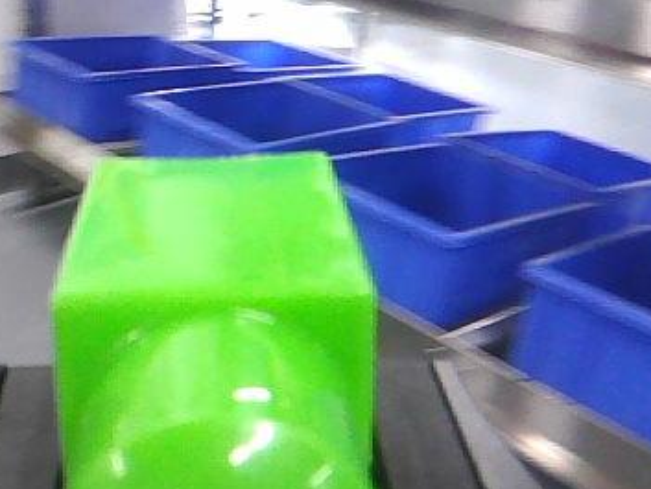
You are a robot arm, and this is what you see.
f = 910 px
Input: Please report the distance between the lens and pixel (248, 203). In m, please.
Output: About 0.11 m.
Input: Please report the distance between the lens and pixel (485, 181). In m, please.
Output: About 1.80 m.
Input: Please report the distance between the lens and pixel (554, 48). In m, please.
Output: About 1.15 m.
